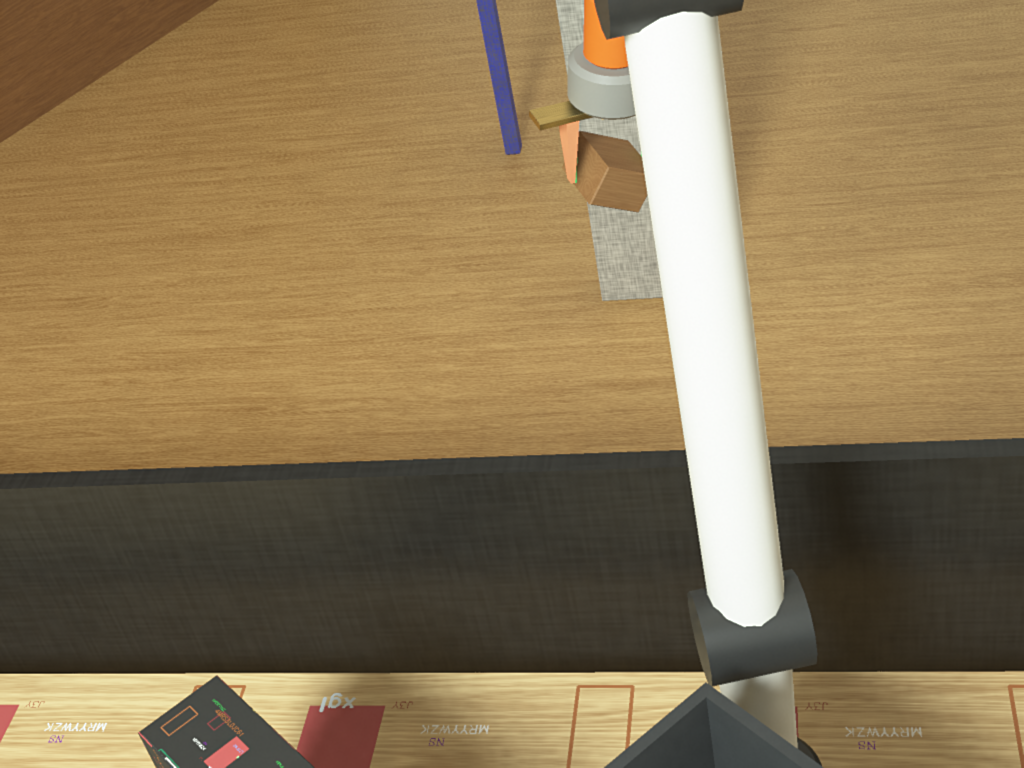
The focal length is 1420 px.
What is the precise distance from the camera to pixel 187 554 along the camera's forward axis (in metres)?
1.238

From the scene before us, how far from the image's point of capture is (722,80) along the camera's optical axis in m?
0.723

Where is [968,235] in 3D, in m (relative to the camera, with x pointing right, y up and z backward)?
(0.833, 0.271, -2.588)

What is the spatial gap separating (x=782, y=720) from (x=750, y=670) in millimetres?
70

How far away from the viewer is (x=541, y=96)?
10.862 feet

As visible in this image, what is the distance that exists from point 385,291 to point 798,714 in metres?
1.809

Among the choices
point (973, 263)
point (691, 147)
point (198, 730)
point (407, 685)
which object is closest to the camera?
point (691, 147)

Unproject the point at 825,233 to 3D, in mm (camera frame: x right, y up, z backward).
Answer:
(590, 283, -2670)

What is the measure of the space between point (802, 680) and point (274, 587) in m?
0.463

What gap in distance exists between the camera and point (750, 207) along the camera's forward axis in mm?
2785

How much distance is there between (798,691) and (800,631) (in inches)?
9.19

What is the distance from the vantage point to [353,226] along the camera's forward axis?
9.787 feet

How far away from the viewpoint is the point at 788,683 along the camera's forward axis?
3.006ft

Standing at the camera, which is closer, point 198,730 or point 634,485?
point 198,730

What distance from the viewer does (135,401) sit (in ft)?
8.575

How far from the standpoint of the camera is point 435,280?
2.767 metres

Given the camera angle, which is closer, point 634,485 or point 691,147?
point 691,147
